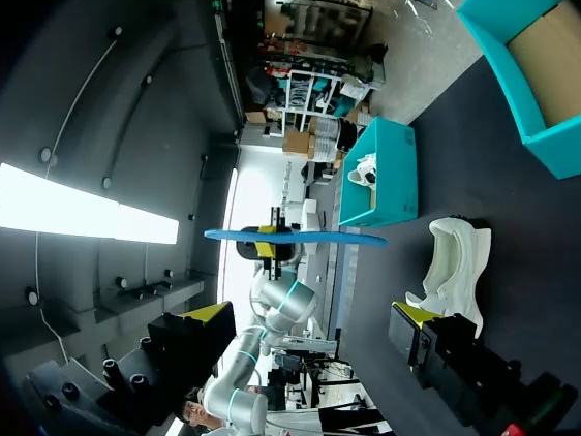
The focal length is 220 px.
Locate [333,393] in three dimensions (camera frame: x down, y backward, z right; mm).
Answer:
(3193, -2960, 691)

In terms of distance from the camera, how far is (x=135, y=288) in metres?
2.639

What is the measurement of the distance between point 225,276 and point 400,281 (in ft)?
15.831

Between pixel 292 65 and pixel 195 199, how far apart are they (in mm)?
3629

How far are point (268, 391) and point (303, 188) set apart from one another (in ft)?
13.476

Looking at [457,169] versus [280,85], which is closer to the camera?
[457,169]

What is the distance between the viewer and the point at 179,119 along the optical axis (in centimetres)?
338.3

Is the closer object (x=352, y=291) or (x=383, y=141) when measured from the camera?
(x=383, y=141)

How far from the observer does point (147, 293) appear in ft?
8.940

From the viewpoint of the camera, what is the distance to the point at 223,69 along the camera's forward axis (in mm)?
3280

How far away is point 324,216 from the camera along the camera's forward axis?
2.056m

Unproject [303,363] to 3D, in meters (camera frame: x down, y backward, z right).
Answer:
(1.699, -2.140, 0.111)

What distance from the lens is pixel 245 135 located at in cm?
515.4

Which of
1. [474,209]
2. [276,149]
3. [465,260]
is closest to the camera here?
[465,260]

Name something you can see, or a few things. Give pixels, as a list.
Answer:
- insole (294, 238)

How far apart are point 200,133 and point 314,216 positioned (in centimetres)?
364.3

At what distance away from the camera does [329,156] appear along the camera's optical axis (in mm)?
2892

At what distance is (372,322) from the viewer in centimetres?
70.8
